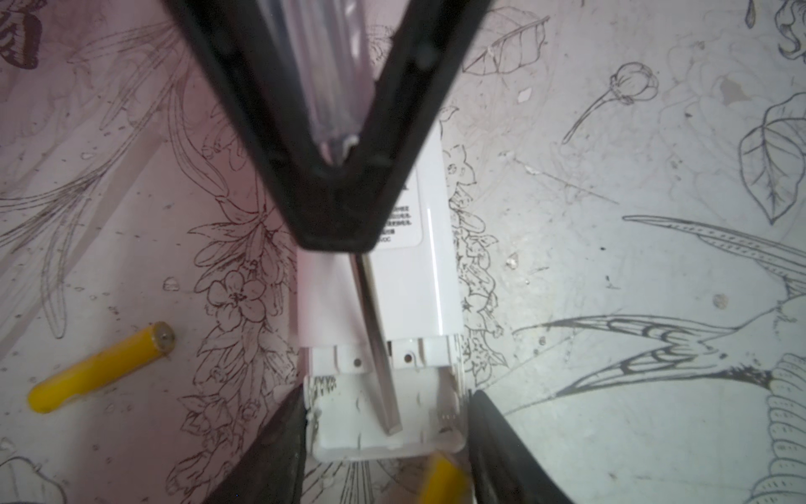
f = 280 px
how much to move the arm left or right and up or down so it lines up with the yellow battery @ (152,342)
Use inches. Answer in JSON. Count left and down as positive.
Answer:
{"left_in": 3.1, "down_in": -0.7}
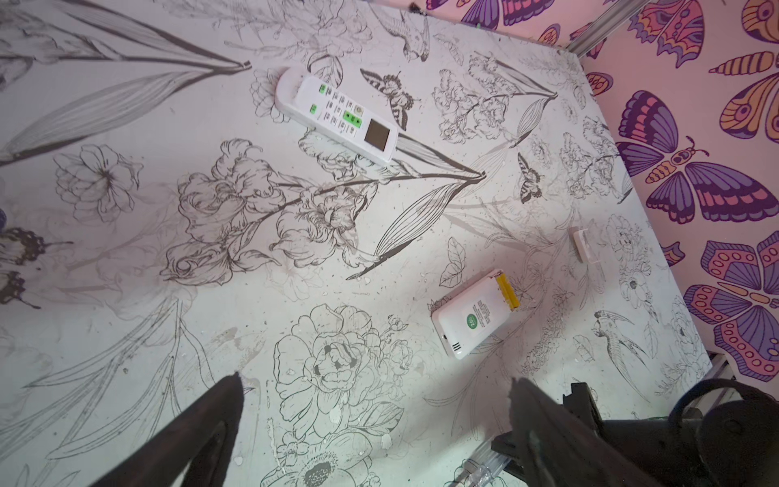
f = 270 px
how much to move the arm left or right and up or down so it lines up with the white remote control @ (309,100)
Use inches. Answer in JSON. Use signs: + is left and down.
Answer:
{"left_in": 2.6, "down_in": -3.1}
